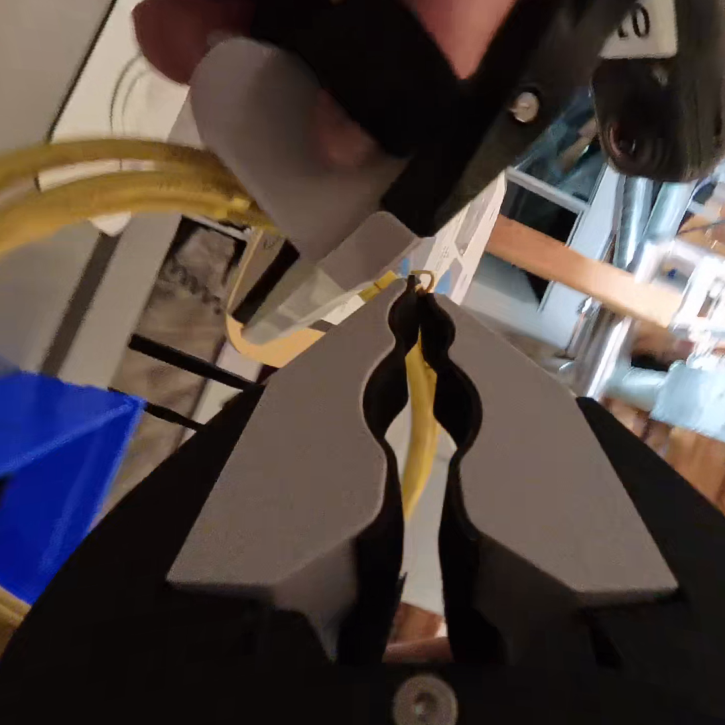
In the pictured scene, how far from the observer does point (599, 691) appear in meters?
0.05

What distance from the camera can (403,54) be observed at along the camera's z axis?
0.10m

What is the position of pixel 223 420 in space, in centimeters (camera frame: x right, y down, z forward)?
(-2.2, 0.9, 9.2)

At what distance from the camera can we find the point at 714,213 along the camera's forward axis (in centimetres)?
363.1

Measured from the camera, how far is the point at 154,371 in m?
3.45

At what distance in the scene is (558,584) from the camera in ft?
0.21

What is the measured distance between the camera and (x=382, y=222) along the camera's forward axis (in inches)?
4.88

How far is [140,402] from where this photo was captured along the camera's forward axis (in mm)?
533

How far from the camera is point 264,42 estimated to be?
113mm

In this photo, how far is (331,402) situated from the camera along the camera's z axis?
9.3 cm
